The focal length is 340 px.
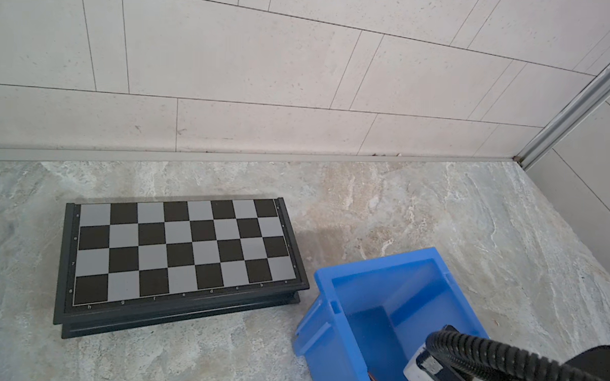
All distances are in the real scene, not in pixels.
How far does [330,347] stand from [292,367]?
68 millimetres

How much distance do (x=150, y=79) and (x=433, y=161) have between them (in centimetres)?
51.3

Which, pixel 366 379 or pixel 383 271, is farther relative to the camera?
pixel 383 271

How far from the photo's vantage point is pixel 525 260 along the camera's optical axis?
57.7 centimetres

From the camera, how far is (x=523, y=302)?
52.0 centimetres

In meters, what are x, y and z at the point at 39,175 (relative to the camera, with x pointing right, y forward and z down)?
(-0.320, 0.399, -0.016)

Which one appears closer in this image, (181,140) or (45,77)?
(45,77)

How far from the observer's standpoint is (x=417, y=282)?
14.98 inches

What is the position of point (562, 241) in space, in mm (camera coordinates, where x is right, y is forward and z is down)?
(474, 640, 90)

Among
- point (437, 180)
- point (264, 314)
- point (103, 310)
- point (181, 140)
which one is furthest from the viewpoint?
point (437, 180)

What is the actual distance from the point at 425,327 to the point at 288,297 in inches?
6.16

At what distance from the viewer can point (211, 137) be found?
20.18 inches

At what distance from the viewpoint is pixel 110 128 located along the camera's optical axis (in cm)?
45.4

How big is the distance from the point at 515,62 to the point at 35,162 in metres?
0.73

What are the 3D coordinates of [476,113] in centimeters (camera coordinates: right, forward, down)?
(32.4, 66.1, -13.6)

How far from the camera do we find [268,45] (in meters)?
0.44

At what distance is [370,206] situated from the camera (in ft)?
1.77

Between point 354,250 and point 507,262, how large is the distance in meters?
0.28

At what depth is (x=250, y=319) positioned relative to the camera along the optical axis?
1.220ft

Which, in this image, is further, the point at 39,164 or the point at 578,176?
the point at 578,176

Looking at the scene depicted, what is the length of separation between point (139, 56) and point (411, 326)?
43.2cm

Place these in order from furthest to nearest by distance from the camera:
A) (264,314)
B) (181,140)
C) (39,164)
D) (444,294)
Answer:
(181,140), (39,164), (264,314), (444,294)

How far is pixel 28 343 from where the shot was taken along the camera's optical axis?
0.30 m
